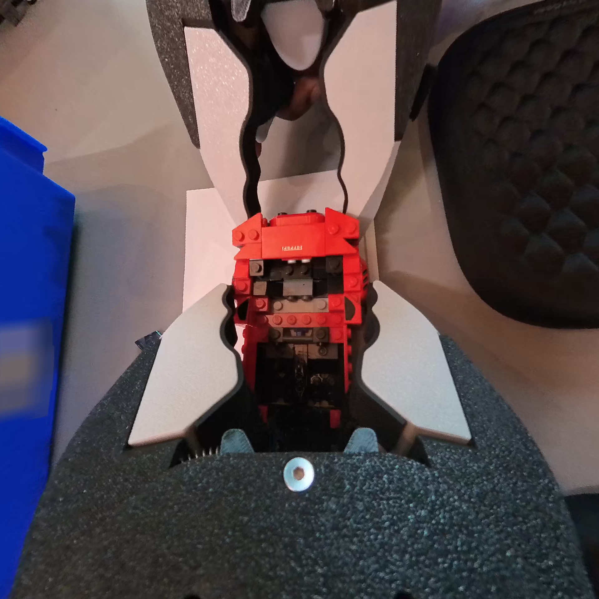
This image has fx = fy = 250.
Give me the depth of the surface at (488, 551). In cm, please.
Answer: 4.0
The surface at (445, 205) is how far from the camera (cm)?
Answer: 14.7
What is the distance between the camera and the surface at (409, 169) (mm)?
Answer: 158
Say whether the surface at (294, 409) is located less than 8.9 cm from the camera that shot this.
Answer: No.
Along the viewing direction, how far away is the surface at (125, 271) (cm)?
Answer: 18.5
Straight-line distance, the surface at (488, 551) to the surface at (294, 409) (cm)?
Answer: 9.6
